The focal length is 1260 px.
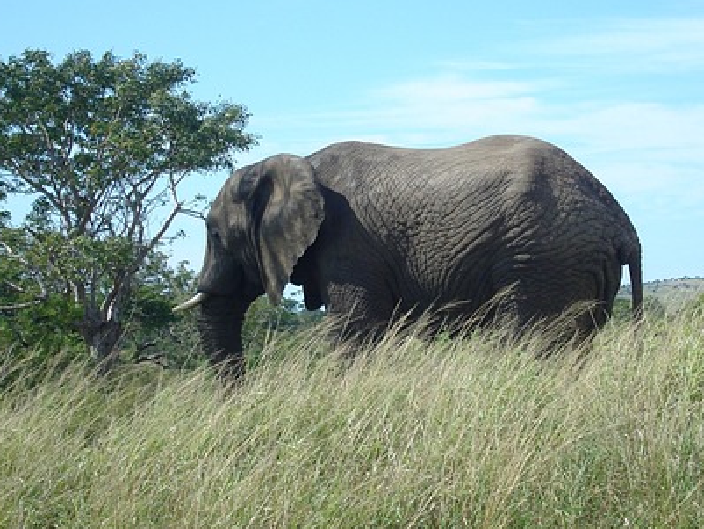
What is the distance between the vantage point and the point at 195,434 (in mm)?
6039

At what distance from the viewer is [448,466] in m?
5.49

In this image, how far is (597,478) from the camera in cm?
551

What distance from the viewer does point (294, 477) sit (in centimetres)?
543

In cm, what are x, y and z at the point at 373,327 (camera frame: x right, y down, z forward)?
(18, 52, 1044)

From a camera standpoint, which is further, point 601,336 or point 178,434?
point 601,336

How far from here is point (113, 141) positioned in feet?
55.1

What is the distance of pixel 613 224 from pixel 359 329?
225 cm

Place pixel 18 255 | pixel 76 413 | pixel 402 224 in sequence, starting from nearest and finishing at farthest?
pixel 76 413, pixel 402 224, pixel 18 255

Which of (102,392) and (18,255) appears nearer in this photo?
(102,392)

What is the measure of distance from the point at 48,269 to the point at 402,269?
22.8 ft

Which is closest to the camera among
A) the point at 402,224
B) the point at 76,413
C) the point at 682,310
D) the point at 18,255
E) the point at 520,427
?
the point at 520,427

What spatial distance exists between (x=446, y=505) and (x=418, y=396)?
4.31 ft

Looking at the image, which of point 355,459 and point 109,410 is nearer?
point 355,459

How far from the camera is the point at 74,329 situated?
51.5 ft

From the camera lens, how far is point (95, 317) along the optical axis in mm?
16287

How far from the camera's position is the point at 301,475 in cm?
556

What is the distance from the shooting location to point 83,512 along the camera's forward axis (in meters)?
5.36

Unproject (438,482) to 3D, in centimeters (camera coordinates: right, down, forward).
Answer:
(36, 92, 532)

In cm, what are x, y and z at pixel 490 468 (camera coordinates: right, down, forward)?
(59, 87, 535)

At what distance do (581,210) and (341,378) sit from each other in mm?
3041

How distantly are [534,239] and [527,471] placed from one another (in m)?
4.35

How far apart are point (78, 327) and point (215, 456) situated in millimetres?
10447
